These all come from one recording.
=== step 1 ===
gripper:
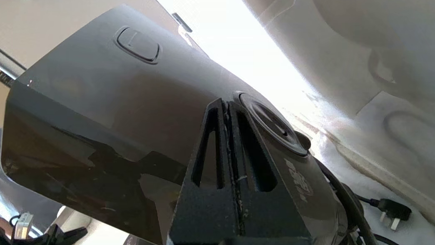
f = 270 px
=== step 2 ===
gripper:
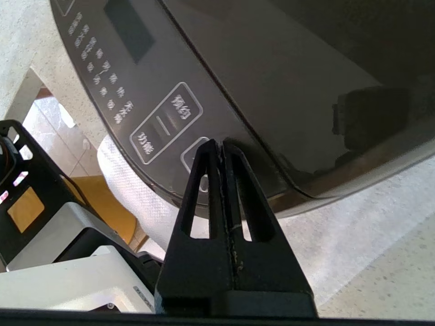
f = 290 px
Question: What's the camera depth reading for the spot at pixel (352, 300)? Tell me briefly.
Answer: Around 29.4 cm.

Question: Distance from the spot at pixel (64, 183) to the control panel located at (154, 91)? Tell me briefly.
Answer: About 35.4 cm, straight-line.

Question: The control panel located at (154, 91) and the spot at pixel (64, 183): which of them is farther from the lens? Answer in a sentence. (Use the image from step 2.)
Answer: The farther one is the spot at pixel (64, 183).

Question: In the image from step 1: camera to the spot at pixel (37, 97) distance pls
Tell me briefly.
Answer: Looks like 11.2 cm.

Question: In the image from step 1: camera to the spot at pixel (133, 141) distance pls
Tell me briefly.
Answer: Depth: 12.2 cm.

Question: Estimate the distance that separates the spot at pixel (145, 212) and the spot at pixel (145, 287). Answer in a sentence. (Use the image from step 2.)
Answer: I get 9.9 cm.

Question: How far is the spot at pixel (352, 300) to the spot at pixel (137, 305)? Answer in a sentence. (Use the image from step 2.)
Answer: I get 22.9 cm.

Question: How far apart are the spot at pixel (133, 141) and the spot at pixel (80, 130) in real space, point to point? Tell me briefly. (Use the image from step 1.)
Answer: approx 2.3 cm

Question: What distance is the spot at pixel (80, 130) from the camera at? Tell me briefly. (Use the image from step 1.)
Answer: Roughly 11.4 cm from the viewpoint.

